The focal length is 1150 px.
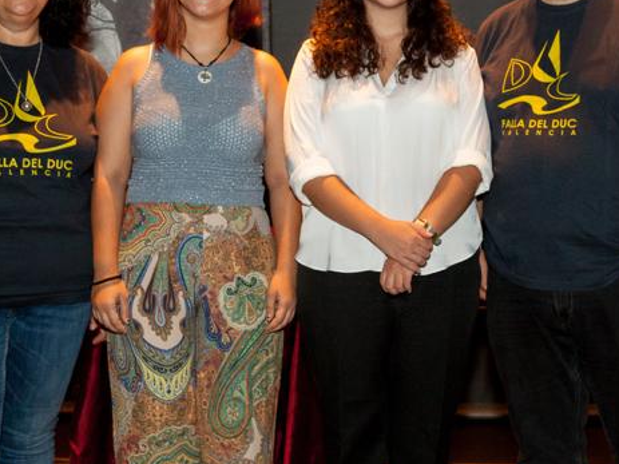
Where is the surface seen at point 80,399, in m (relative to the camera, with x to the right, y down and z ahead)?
(-0.74, 0.54, 3.69)

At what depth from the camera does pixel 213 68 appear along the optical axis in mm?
2568

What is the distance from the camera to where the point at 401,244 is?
2340 millimetres

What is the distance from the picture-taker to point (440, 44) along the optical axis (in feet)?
8.06

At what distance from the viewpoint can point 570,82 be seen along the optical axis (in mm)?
2540

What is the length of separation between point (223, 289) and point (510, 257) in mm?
653

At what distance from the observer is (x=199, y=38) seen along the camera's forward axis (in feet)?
8.44

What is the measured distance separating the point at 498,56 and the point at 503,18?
0.40 feet

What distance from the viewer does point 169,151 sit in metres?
2.54

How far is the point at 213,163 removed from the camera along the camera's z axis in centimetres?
254

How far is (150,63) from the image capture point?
101 inches

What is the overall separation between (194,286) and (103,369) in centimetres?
121

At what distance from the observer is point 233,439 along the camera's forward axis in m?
2.57

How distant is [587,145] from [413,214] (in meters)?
0.42

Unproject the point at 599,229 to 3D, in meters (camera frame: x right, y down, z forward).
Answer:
(0.64, -0.01, 2.51)

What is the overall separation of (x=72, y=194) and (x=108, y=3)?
157 centimetres

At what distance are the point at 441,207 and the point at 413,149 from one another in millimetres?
144

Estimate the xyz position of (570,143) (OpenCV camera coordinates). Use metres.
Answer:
(0.57, -0.19, 2.52)
